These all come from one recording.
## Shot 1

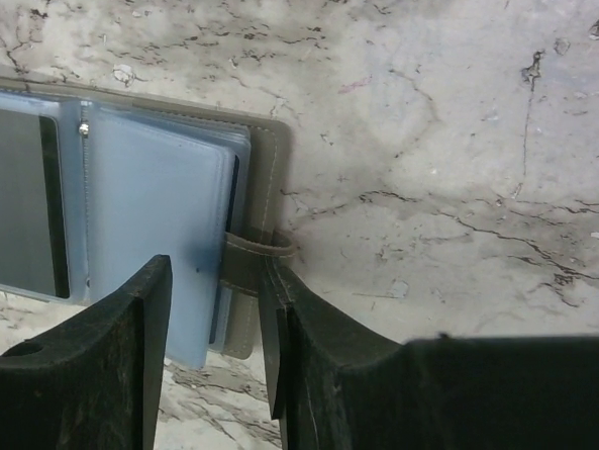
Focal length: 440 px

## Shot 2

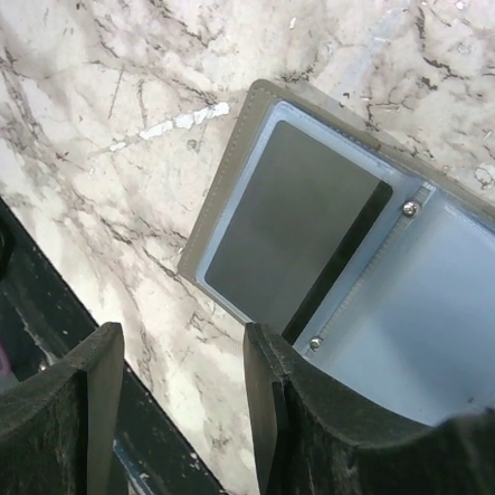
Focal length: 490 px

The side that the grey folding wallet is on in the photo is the right.
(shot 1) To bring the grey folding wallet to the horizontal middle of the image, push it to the right.
